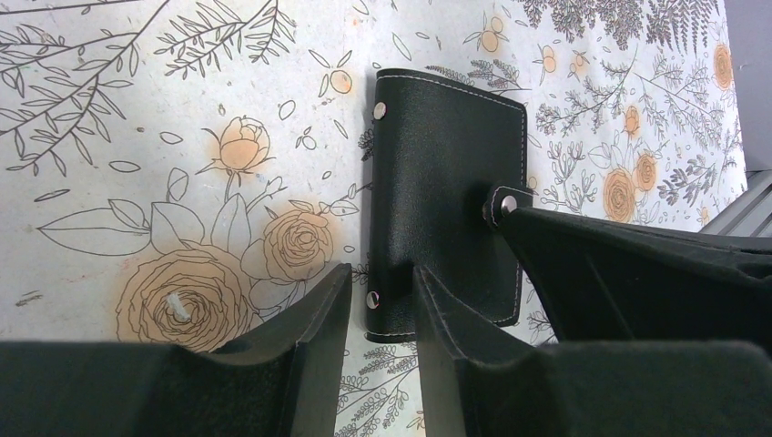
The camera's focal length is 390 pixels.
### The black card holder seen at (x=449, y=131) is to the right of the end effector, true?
Yes

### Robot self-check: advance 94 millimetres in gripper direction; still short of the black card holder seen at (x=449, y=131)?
No

